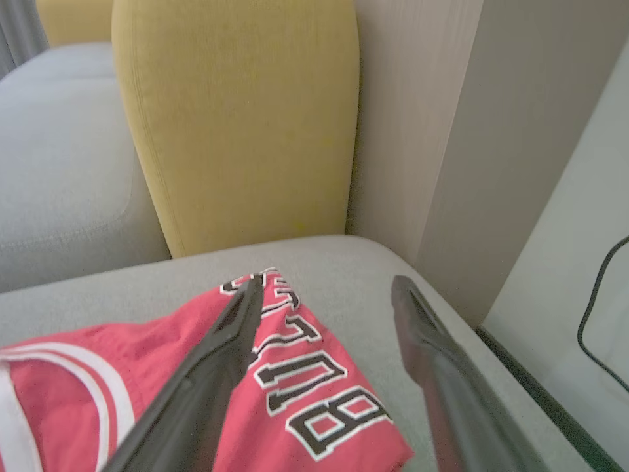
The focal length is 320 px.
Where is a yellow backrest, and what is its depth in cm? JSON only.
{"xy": [236, 124], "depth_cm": 39.3}
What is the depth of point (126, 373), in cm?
17.1
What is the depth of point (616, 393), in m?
0.425
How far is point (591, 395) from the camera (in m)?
0.460
